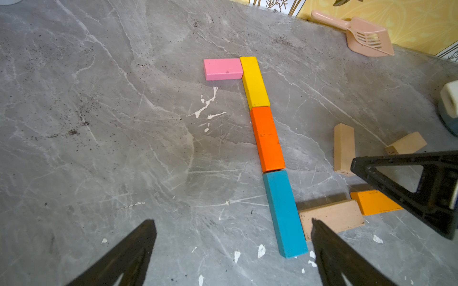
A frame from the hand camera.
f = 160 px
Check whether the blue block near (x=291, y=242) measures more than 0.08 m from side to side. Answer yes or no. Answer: no
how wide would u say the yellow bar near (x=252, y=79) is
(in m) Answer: 0.032 m
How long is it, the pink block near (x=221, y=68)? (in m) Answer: 0.061 m
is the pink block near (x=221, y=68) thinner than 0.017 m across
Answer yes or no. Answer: no
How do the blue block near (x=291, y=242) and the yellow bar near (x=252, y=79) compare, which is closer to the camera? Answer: the blue block
